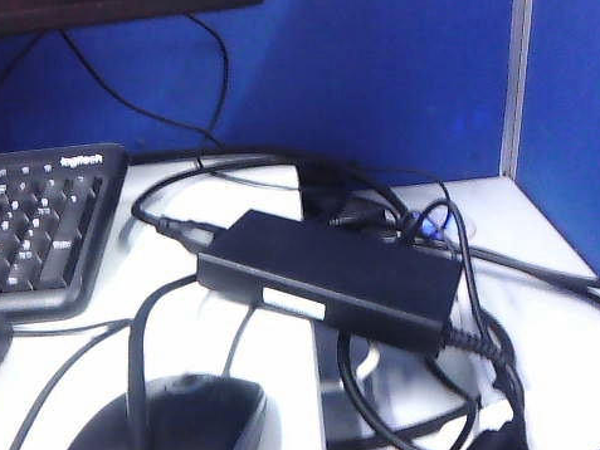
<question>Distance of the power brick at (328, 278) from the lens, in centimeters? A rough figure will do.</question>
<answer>approximately 31 cm</answer>
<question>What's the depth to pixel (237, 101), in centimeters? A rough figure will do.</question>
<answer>approximately 52 cm</answer>
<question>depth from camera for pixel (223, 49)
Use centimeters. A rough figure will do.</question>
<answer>approximately 50 cm</answer>
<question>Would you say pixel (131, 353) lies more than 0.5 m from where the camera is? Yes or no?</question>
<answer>no</answer>
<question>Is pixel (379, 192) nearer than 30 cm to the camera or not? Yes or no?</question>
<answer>no</answer>
